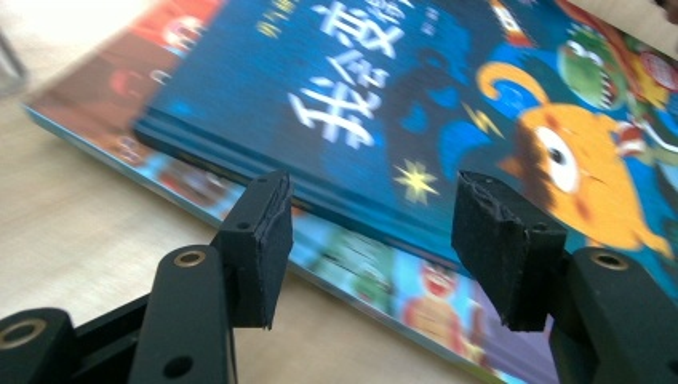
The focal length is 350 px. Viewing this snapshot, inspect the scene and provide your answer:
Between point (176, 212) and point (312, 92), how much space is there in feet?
0.233

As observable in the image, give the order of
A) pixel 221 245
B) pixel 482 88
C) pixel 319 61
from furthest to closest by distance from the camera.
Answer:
pixel 482 88 → pixel 319 61 → pixel 221 245

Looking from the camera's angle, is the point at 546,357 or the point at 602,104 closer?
the point at 546,357

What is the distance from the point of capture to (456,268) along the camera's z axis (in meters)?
0.132

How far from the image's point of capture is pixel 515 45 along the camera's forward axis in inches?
7.75

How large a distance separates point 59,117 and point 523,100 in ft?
0.656

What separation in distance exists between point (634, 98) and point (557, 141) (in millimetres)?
88

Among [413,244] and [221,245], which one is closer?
[221,245]

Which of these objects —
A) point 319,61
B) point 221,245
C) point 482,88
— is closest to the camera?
point 221,245

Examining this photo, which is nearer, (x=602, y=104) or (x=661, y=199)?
(x=661, y=199)

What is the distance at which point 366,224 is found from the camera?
12.5 centimetres

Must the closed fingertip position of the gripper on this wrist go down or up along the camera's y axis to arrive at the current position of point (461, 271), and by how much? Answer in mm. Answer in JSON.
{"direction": "down", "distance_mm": 28}

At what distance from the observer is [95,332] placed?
0.199 feet

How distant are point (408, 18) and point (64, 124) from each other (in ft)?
0.514

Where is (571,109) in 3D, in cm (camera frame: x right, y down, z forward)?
(12.6, -4.5, 18.7)

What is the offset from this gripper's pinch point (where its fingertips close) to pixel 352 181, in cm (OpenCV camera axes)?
(-0.5, -0.6, 1.7)

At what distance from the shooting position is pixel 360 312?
138 millimetres

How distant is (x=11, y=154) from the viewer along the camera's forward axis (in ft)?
0.409

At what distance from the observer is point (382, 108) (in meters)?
0.147

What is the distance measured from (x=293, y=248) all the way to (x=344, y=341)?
43 millimetres

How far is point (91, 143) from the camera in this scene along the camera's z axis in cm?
11.5

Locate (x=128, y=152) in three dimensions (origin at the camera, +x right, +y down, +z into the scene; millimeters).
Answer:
(-71, -13, 117)

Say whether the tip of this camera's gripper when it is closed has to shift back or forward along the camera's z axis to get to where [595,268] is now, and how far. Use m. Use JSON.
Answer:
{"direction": "back", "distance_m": 0.047}

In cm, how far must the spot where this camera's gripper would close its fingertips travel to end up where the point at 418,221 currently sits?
2.8

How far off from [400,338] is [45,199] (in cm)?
14.1

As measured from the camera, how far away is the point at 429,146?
0.146 m

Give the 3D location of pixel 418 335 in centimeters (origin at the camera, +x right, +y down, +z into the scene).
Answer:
(2.8, 5.0, 12.2)
